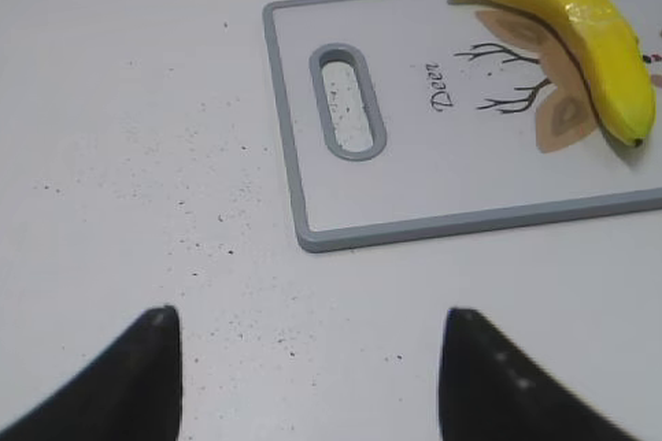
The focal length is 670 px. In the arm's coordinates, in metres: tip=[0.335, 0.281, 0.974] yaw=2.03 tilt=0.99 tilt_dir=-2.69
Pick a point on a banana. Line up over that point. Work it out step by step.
Banana: pixel (594, 32)
Spot straight below the gripper: below the picture
Offset right in the picture ≈ 0.191 m
Offset up in the picture ≈ 0.297 m
Picture right, in the arm's axes = (cos(yaw), sin(yaw)) = (cos(2.03), sin(2.03)) = (-0.443, 0.896)
Picture up, in the arm's axes = (-sin(yaw), cos(yaw)) = (-0.896, -0.443)
Move = offset right * picture right + offset up * picture up = 0.191 * (-0.443, 0.896) + 0.297 * (-0.896, -0.443) = (-0.351, 0.040) m
Goal = tip + move = (0.335, 0.281) + (-0.351, 0.040) = (-0.016, 0.321) m
Length of the move = sqrt((-0.351)^2 + 0.040^2) = 0.353 m
Lined up before the move (within 0.02 m)? 0.353 >= 0.02, so no
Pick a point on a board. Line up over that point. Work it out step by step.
Board: pixel (473, 107)
Spot straight below the gripper: below the picture
Offset right in the picture ≈ 0.116 m
Offset up in the picture ≈ 0.262 m
Picture right, in the arm's axes = (cos(yaw), sin(yaw)) = (cos(2.03), sin(2.03)) = (-0.443, 0.896)
Picture up, in the arm's axes = (-sin(yaw), cos(yaw)) = (-0.896, -0.443)
Move = offset right * picture right + offset up * picture up = 0.116 * (-0.443, 0.896) + 0.262 * (-0.896, -0.443) = (-0.286, -0.012) m
Goal = tip + move = (0.335, 0.281) + (-0.286, -0.012) = (0.049, 0.269) m
Length of the move = sqrt((-0.286)^2 + (-0.012)^2) = 0.286 m
Lined up before the move (within 0.02 m)? 0.286 >= 0.02, so no
